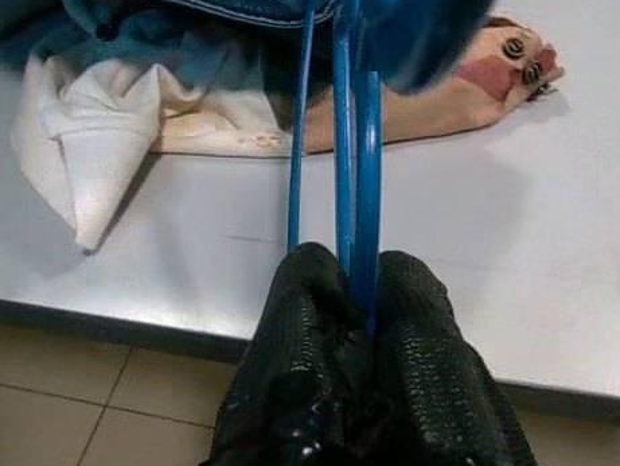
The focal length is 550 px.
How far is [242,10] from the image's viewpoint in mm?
187

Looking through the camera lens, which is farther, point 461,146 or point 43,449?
point 43,449

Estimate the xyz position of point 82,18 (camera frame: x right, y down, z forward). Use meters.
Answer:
(-0.106, -0.100, 0.247)

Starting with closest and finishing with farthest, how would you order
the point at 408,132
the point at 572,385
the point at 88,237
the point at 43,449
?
the point at 572,385 < the point at 88,237 < the point at 408,132 < the point at 43,449

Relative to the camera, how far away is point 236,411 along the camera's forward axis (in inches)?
2.51

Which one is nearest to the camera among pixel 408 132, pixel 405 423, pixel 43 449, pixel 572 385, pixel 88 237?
pixel 405 423

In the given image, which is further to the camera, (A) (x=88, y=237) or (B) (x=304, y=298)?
(A) (x=88, y=237)

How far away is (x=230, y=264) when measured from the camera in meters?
0.187

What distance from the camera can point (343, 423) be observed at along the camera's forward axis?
6.1cm

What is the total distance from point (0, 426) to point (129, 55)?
0.857 meters

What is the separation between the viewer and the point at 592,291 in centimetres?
18.0

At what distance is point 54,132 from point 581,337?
19.6 centimetres

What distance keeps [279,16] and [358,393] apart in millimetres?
155

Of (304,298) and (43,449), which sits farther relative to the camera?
(43,449)

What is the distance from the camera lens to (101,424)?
868mm

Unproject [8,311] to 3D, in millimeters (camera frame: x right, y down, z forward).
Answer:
(-101, 26, 181)

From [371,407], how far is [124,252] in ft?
0.478

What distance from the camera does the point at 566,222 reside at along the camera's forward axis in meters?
0.199

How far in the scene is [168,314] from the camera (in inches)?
6.83

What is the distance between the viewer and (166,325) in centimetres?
17.1

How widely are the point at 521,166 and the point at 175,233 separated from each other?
0.453ft

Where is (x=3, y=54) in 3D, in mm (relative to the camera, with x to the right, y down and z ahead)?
(-162, -94, 280)

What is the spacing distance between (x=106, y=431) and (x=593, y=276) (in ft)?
2.789
